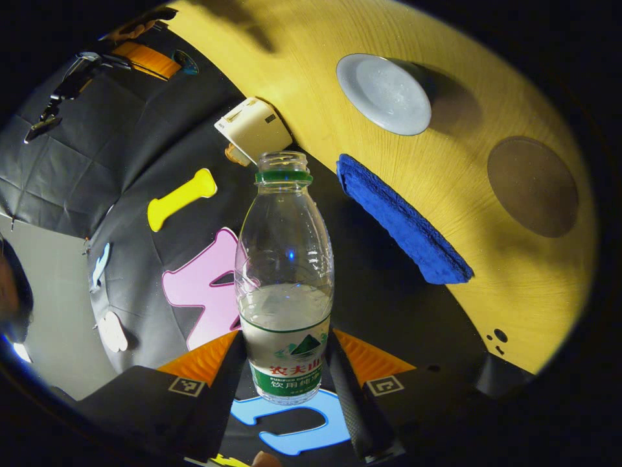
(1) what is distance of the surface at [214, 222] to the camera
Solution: Approx. 501mm
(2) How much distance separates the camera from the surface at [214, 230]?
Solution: Approx. 494mm
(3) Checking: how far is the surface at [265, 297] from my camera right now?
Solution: Approx. 95mm
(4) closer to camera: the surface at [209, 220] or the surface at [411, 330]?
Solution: The surface at [411, 330]
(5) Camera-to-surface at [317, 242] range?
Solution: Approx. 100mm
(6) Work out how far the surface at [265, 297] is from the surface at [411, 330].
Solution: Approx. 400mm
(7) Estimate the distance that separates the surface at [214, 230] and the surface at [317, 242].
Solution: Approx. 467mm
